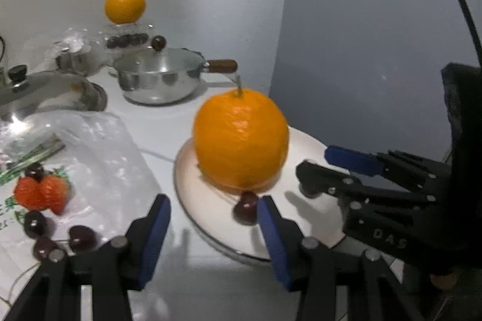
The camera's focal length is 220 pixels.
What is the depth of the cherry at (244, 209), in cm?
18.1
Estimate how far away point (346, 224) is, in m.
0.097
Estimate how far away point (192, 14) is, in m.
0.572
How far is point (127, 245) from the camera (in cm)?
7.4
